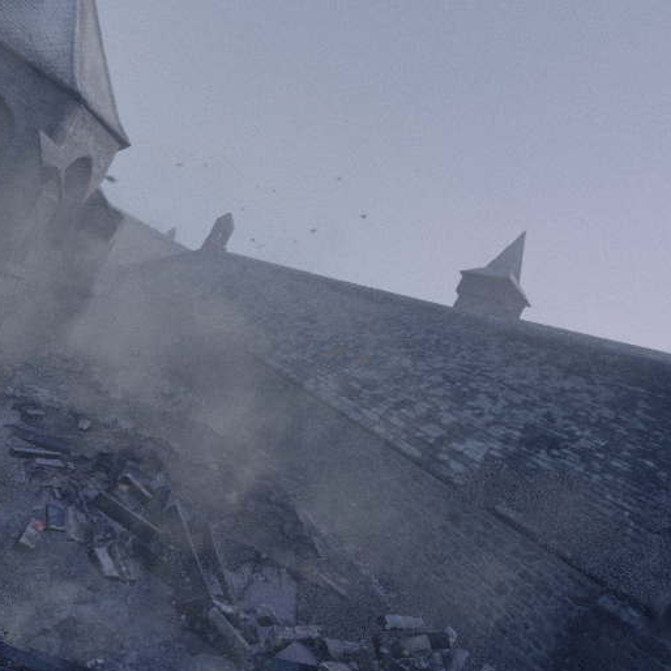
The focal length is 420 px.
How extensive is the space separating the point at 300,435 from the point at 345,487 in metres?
2.87

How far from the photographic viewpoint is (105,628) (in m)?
4.64

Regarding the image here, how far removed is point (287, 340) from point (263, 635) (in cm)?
1437

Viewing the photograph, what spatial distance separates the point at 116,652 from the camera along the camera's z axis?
4.44 meters

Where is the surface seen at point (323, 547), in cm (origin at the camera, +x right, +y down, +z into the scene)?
(-27, 453, 855)

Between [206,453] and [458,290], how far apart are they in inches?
1088

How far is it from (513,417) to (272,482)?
280 inches

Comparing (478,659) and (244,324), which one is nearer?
(478,659)

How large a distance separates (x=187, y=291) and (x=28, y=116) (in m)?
18.3

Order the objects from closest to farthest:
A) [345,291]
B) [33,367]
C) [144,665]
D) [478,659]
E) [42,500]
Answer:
[144,665] → [42,500] → [478,659] → [33,367] → [345,291]

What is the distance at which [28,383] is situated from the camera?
1005 centimetres

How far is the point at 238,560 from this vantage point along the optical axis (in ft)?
22.1

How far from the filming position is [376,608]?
25.3 feet

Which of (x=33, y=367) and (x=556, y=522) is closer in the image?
(x=556, y=522)

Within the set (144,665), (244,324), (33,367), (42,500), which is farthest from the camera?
(244,324)

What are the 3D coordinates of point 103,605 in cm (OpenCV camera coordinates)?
(-296, 345, 496)

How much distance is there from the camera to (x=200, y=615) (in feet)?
18.0

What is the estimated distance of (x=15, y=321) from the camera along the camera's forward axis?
1341cm

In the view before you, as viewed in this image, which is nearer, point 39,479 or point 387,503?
point 39,479

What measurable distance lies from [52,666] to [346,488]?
30.3 feet

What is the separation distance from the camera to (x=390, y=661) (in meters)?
5.68

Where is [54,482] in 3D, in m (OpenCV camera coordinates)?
(-4.76, 2.50, 6.68)

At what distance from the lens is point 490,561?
8989 millimetres
